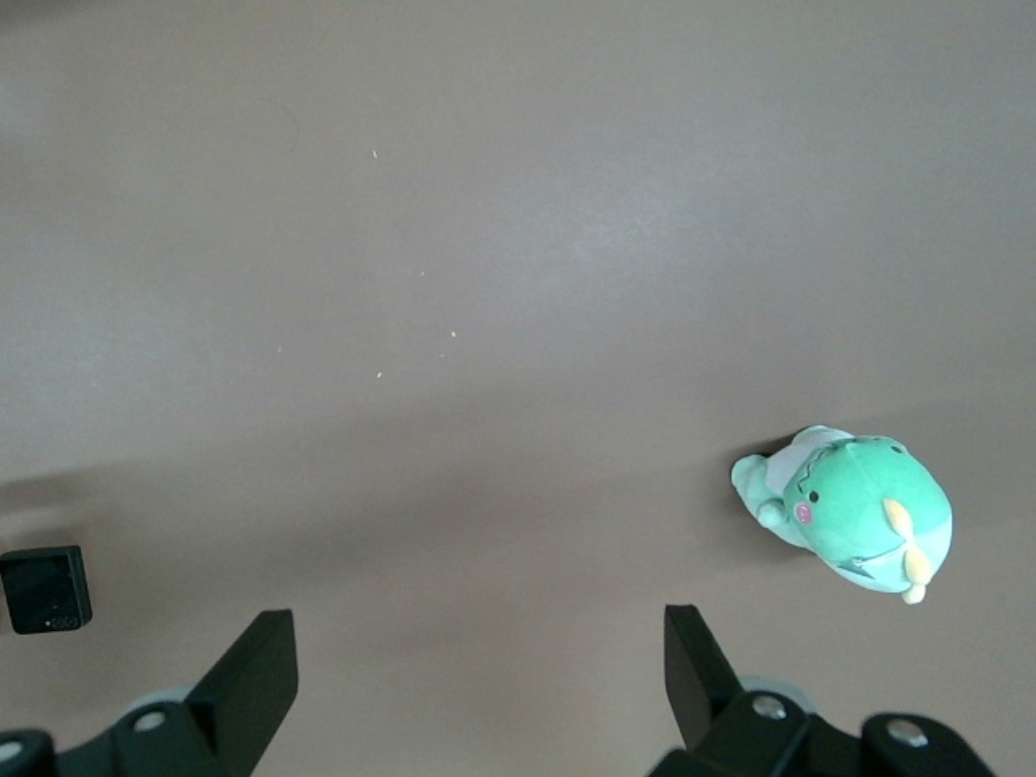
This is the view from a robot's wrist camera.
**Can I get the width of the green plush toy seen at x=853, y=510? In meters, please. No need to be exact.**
0.10 meters

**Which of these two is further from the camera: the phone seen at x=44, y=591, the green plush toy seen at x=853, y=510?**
the phone

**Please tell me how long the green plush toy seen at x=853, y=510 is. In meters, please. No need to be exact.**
0.15 meters

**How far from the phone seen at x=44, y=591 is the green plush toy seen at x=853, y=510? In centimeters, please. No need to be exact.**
74 centimeters

